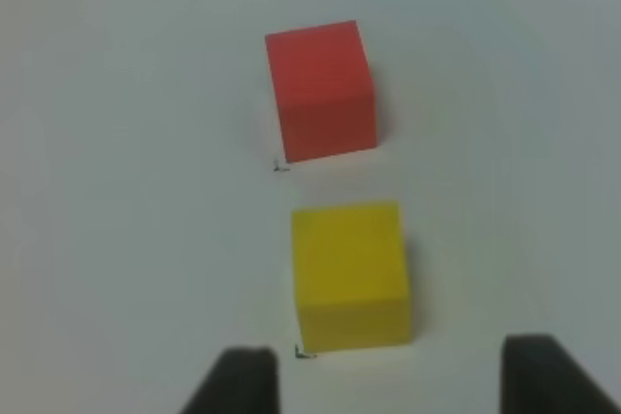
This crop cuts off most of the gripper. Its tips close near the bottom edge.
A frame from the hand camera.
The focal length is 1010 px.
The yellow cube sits 0.355 m from the camera.
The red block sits 0.413 m from the camera.
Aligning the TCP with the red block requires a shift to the left.
